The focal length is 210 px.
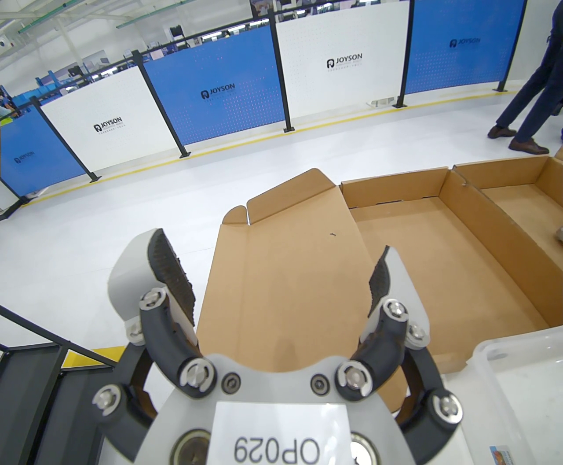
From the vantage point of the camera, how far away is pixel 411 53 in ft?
7.002

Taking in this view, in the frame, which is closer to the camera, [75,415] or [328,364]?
[328,364]

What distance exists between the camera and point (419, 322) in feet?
0.275

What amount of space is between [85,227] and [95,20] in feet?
13.220

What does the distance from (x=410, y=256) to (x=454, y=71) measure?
334.2 cm

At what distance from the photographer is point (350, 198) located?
1.443ft

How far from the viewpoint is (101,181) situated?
7.833 feet

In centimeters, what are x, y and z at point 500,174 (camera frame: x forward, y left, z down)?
(39.7, -46.5, -12.9)

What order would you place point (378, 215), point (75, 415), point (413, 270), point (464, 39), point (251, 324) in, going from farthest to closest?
1. point (464, 39)
2. point (75, 415)
3. point (378, 215)
4. point (413, 270)
5. point (251, 324)

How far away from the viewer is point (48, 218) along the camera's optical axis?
205.6 cm

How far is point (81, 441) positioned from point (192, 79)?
258.7 cm

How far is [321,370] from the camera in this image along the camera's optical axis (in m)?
0.062

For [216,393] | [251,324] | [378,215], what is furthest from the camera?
[378,215]

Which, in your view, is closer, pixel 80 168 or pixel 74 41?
pixel 80 168

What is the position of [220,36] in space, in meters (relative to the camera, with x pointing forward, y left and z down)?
(1.754, 0.472, -1.767)

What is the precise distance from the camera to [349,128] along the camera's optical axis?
222.6cm

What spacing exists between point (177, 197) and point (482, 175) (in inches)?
75.22

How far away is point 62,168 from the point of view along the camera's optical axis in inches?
89.25

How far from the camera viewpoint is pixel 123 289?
0.287 ft

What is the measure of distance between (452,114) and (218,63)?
2.431 m

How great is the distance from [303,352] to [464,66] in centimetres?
364.1

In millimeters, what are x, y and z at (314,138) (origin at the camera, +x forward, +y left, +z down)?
(2174, -428, -1025)
